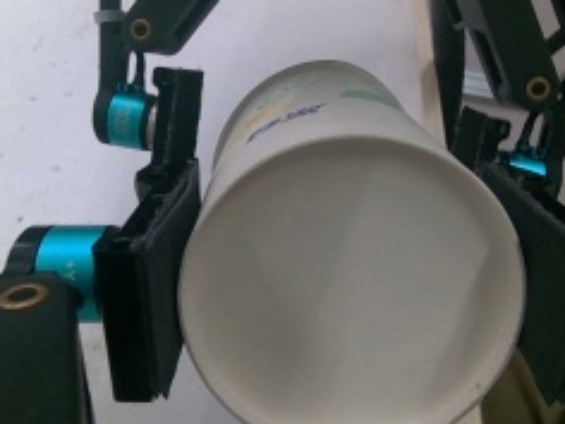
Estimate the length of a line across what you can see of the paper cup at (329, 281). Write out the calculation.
Actual size ~ 5.4 cm
Edges: (216, 395), (453, 158)
Apparent size = sqrt((453 - 216)**2 + (395 - 158)**2) = 335 px
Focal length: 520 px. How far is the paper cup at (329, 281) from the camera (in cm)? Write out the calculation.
Distance = focal length * actual size / apparent size = 520 * 5.4 / 335 = 8.4 cm
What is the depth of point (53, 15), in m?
0.338
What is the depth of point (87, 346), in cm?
21.3
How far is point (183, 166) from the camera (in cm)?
10.3
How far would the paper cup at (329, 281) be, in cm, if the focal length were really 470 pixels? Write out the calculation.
Distance = focal length * actual size / apparent size = 470 * 5.4 / 335 = 7.6 cm
